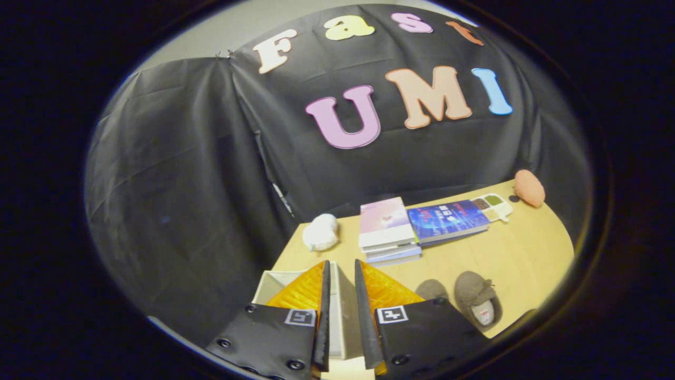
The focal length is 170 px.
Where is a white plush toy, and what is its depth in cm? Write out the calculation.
Location: (319, 234)
Edges: (303, 233), (336, 232)
Size in pixels = √((336 − 303)² + (233 − 232)²) = 33 px
Actual size ≈ 12.1 cm
Distance from the camera = focal length × actual size / size in pixels = 170 × 12.1 / 33 = 62.3 cm
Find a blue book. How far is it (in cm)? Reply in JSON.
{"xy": [444, 222], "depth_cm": 48.5}
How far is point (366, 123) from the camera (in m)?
0.69
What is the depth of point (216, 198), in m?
0.56
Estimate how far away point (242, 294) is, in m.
0.54
